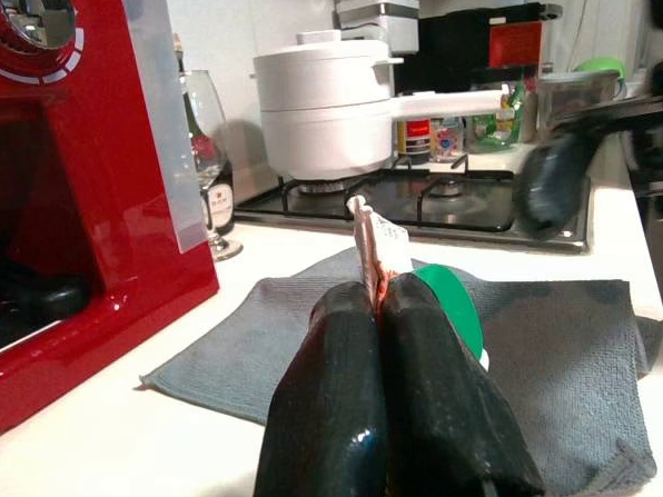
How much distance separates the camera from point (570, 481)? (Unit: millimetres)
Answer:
206 millimetres
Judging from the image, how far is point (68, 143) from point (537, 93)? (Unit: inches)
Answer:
34.6 inches
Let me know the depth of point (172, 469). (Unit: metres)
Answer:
0.242 metres
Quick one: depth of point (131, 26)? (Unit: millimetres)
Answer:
317 millimetres
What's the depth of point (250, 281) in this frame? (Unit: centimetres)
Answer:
44.7 centimetres
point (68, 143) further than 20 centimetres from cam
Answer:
yes
